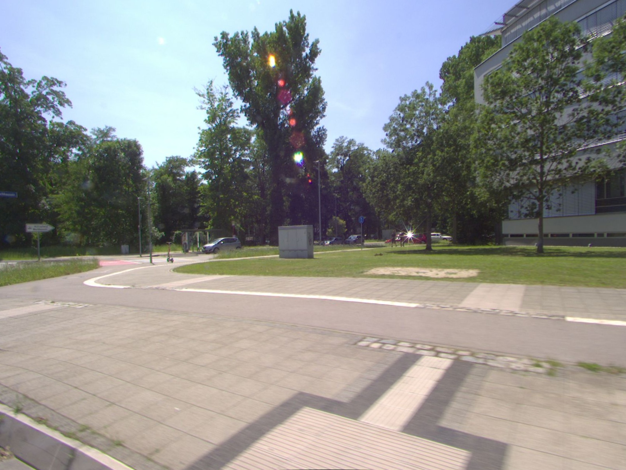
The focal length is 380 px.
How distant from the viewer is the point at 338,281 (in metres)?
9.53

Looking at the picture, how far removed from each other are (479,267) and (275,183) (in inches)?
1857

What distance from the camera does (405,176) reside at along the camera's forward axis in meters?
26.6

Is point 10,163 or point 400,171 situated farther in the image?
point 10,163

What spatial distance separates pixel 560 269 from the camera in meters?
10.0

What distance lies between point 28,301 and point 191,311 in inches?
181

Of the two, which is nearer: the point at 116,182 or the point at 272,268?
the point at 272,268

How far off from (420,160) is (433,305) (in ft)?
71.3

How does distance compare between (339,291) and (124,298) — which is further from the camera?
(124,298)

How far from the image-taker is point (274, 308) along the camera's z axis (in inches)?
261

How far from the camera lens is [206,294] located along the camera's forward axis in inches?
332

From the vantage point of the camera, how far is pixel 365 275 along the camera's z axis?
1059cm

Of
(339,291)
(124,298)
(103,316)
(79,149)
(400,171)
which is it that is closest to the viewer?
(103,316)

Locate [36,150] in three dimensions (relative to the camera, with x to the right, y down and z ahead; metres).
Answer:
(-30.59, -8.96, 43.81)

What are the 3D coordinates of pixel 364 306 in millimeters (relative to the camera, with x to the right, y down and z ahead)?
(858, 1156, 6404)

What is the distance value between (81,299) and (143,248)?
35.5m

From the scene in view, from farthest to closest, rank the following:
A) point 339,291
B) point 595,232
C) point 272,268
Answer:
point 595,232, point 272,268, point 339,291

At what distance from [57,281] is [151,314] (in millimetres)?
8403

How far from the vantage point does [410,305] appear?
6434 millimetres

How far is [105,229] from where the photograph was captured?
1734 inches

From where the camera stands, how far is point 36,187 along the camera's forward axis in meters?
40.1

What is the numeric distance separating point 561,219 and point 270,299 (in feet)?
90.5

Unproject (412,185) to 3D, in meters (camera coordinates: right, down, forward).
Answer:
(6.61, -3.14, 25.25)
